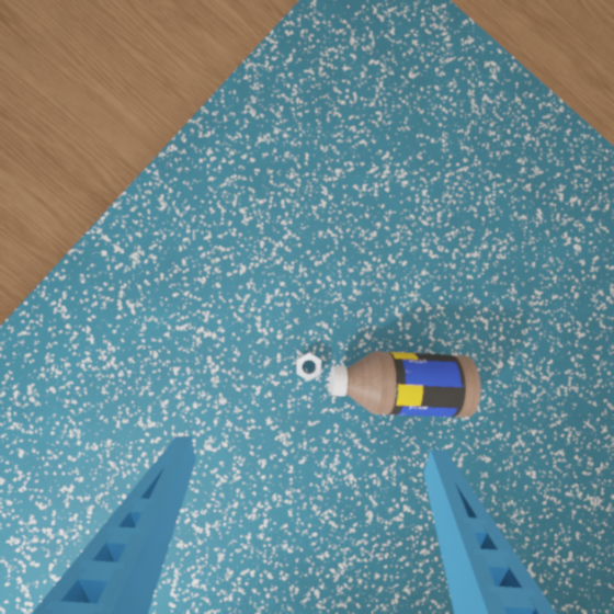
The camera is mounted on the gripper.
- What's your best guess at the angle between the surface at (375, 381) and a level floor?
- About 35°.
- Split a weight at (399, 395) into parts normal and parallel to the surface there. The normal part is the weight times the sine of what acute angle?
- About 77°.
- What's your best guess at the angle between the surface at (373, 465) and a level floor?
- About 0°.
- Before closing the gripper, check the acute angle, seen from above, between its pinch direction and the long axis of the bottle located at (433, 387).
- About 0°.
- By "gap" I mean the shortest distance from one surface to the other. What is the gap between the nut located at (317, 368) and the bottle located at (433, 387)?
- About 0.011 metres.
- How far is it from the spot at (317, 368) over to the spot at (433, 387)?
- About 0.120 metres.
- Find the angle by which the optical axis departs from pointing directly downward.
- About 5°.
